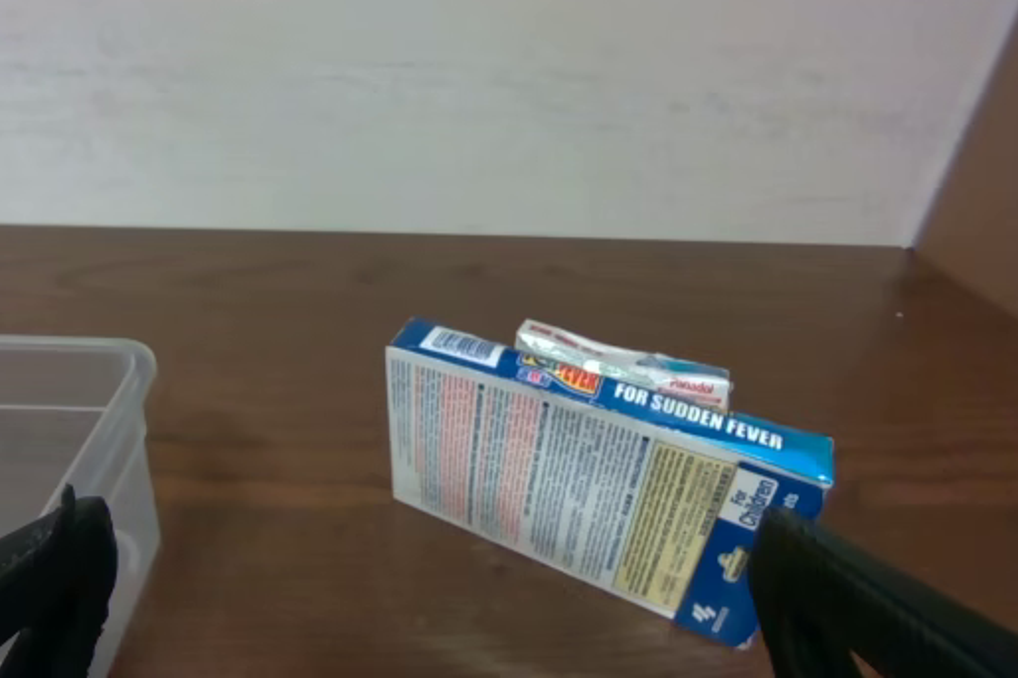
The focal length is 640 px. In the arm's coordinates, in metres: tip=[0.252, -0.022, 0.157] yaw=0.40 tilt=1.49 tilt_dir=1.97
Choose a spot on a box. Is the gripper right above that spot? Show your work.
Box: at (615, 479)
Spot straight below the gripper: below the image
Error right in the image ≈ 0.070 m
Error up in the image ≈ 0.120 m
Image right, in the arm's axes = (cos(yaw), sin(yaw)) = (cos(0.40), sin(0.40)) = (0.921, 0.389)
Image up, in the arm's axes = (-sin(yaw), cos(yaw)) = (-0.389, 0.921)
Move = error right × image right + error up × image up = 0.070 × (0.921, 0.389) + 0.120 × (-0.389, 0.921) = (0.018, 0.138) m
Goal = tip + move = (0.252, -0.022) + (0.018, 0.138) = (0.270, 0.116) m
Distance to move = √(0.018² + 0.138²) = 0.139 m
Lined up (within 0.02 m)? 0.139 ≥ 0.02, so no
